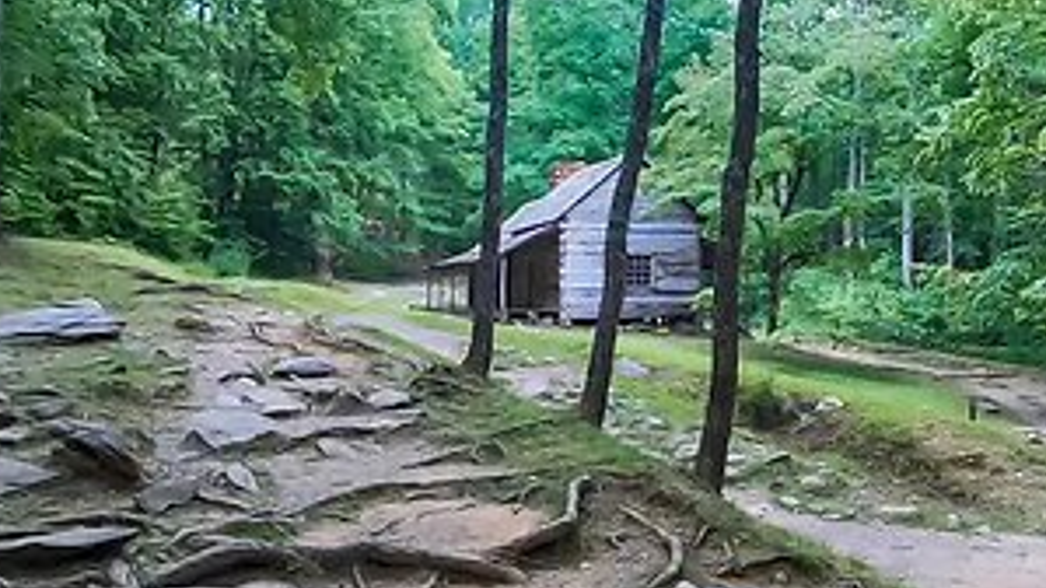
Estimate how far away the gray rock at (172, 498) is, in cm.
552.7
